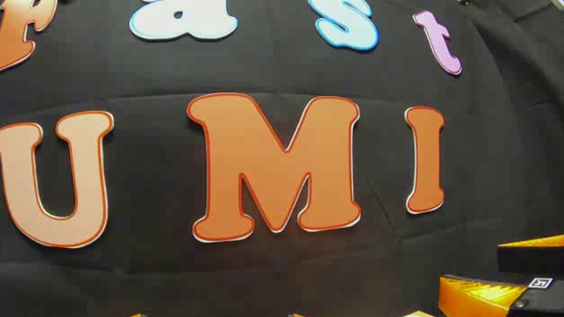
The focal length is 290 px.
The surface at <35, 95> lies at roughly 430 mm from the camera.
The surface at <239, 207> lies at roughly 541 mm from the camera.
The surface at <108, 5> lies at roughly 485 mm from the camera.
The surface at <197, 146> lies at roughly 524 mm from the camera.
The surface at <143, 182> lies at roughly 492 mm from the camera.
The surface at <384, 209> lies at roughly 665 mm from the camera.
